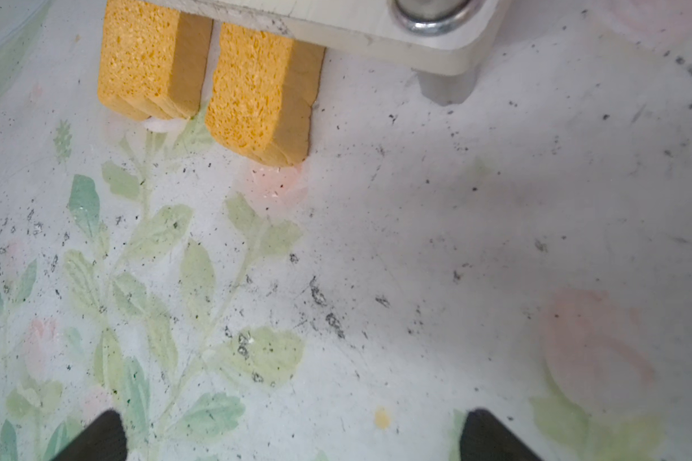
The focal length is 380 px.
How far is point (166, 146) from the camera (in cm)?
25.6
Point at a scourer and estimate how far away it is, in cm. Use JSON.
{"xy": [268, 66], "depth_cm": 19.1}
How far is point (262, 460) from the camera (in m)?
0.195
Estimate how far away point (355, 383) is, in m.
0.181
